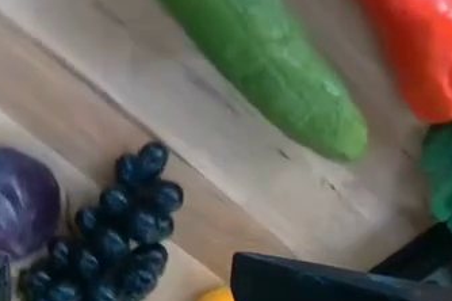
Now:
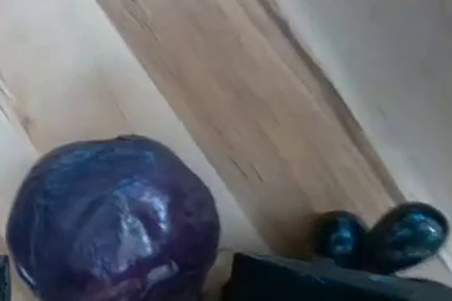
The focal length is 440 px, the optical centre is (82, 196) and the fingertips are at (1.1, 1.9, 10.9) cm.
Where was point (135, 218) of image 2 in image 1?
[3, 196]
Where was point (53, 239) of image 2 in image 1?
out of view
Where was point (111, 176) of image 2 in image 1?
out of view
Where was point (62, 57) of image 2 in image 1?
out of view
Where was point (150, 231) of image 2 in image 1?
[13, 200]
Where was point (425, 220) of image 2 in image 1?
[157, 150]
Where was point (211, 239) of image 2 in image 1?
[54, 194]
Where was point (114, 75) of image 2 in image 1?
out of view
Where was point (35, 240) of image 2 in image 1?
out of view
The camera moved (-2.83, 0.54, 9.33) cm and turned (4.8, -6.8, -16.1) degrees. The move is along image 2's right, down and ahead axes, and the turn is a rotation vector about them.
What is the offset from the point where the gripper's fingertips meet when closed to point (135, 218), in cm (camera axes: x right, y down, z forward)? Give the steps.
Match in image 1: (3, 196)
Lens distortion: small
Corrected for the turn = (3, 196) rotated by (-4.8, 6.8, 16.1) degrees = (53, 218)
Shift in x = 53 - 135 = -82 px
Pixels from centre = 53 - 82 = -29 px
Depth = (focal length * move right - pixels from centre * move ahead) / shift = (440 * (-2.83) - (-29) * 9.33) / (-82) = (-1245.2 - (-270.57)) / (-82) = -974.63 / (-82) = 11.9 cm
Right of the camera = (x - centre x) * depth / focal length = (135 - 82) * 11.9 / 440 = 1.4 cm
Down from the camera = (y - centre y) * depth / focal length = (218 - 196) * 11.9 / 440 = 0.6 cm
Offset = (right, down, depth) - fingertips = (1.4, 0.6, 11.9) - (1.1, 1.9, 10.9) = (0.3, -1.3, 1.0) cm
If I closed now, would that point be between the fingertips? maybe
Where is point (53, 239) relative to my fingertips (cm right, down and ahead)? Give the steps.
Match in image 1: out of view, so can't triangulate
Estimated depth ≈ 12.2 cm
Right of the camera = (x - centre x) * depth / focal length = (53 - 82) * 12.2 / 440 = -0.8 cm
Down from the camera = (y - centre y) * depth / focal length = (239 - 196) * 12.2 / 440 = 1.2 cm
Offset = (right, down, depth) - fingertips = (-0.8, 1.2, 12.2) - (1.1, 1.9, 10.9) = (-1.9, -0.7, 1.3) cm
If I closed now, would that point be between the fingertips? maybe
